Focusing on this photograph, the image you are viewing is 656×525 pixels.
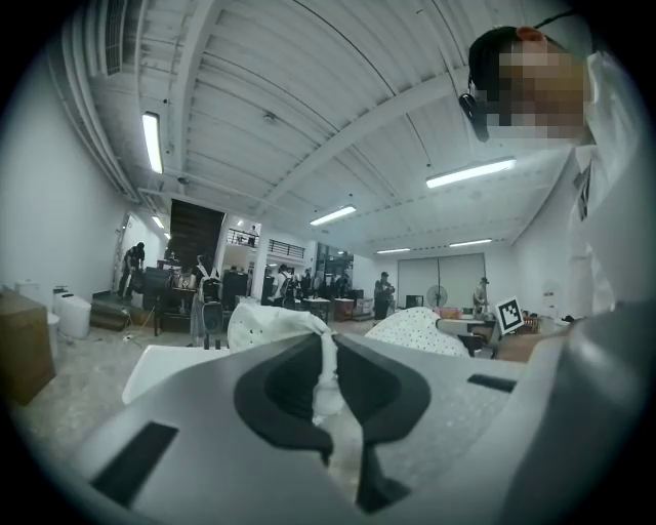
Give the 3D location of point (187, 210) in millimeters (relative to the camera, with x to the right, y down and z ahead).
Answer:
(-3379, -1163, 2919)

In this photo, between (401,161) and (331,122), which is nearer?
(331,122)

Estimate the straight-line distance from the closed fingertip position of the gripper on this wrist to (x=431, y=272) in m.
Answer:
6.440

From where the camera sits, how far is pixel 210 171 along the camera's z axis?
6.904 feet

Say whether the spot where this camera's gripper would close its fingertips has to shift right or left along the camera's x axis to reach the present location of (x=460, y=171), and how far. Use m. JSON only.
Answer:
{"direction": "right", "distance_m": 1.531}

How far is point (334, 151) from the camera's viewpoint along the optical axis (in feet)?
5.169

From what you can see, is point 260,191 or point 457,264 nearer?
point 260,191

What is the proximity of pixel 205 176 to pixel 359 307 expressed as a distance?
6.128 meters

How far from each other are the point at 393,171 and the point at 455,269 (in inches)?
187.07

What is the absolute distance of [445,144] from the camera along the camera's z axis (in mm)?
1357

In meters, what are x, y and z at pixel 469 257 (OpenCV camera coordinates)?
(5.015, -0.024, 4.282)

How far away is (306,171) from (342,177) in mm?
656

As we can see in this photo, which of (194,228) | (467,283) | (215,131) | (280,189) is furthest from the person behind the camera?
(467,283)

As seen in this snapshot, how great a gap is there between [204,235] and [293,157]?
3301 mm

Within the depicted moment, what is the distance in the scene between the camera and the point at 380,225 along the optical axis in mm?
3990

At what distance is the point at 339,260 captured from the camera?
19.526 ft

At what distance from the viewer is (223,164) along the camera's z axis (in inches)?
78.36

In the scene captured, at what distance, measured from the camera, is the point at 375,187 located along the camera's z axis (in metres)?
2.482

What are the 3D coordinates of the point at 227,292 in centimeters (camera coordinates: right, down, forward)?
(-233.1, 80.4, 323.1)

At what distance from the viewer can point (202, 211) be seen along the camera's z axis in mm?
3196

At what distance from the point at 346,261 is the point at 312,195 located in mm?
3440

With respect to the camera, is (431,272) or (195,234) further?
(431,272)

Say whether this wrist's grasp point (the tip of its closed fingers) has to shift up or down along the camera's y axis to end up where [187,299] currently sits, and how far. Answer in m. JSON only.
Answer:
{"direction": "down", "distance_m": 0.755}

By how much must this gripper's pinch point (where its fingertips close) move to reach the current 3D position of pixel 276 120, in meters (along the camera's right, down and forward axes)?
(-0.568, -1.597, 1.234)

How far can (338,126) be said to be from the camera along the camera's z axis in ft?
4.663

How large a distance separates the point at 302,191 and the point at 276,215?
1.379 m

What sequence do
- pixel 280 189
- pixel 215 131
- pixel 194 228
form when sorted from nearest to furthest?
pixel 215 131 < pixel 280 189 < pixel 194 228
